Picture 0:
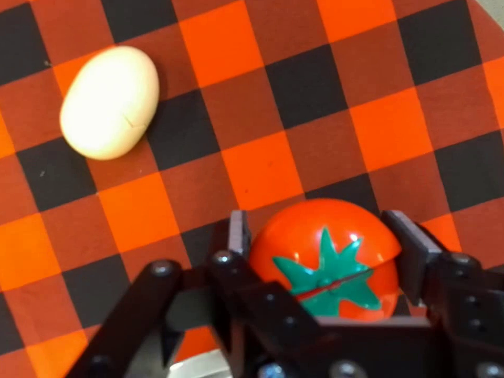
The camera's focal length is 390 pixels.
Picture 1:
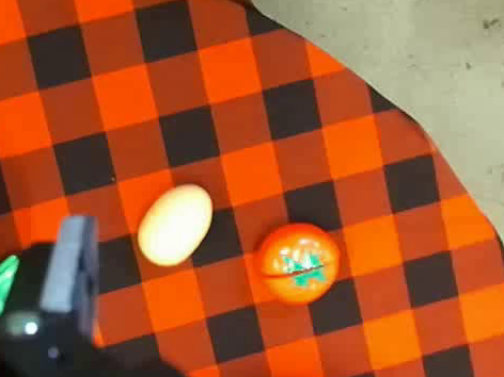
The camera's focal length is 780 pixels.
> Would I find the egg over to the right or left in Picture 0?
left
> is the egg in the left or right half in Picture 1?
left
